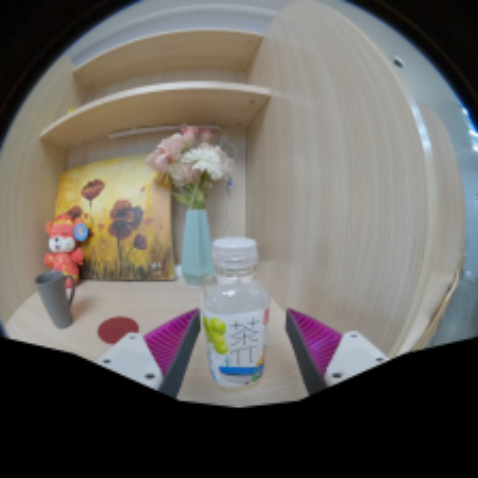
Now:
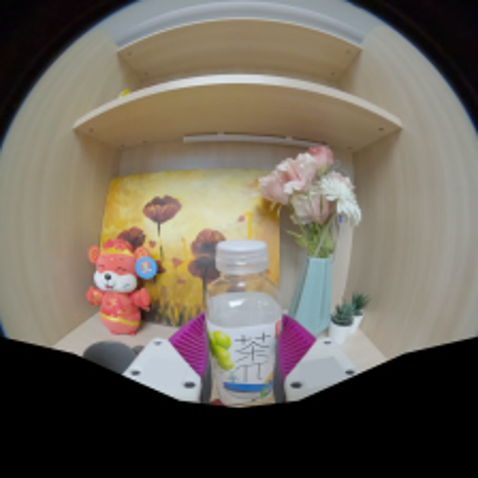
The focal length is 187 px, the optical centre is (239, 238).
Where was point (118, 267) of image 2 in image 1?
[63, 233]
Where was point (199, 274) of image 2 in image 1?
[115, 233]
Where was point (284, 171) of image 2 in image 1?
[161, 148]
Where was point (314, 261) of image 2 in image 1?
[190, 213]
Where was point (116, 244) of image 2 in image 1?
[62, 217]
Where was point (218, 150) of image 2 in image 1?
[133, 141]
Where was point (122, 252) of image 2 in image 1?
[66, 222]
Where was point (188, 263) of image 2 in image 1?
[108, 226]
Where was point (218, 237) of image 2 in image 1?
[127, 205]
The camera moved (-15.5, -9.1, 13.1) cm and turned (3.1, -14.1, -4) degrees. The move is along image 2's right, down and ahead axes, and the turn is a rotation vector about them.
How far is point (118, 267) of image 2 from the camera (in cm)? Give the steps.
Match in image 1: (63, 233)
Lens distortion: too large to triangulate
Depth: about 33.9 cm
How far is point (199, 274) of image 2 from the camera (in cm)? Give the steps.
Match in image 1: (115, 233)
Lens distortion: too large to triangulate
Depth: about 41.9 cm
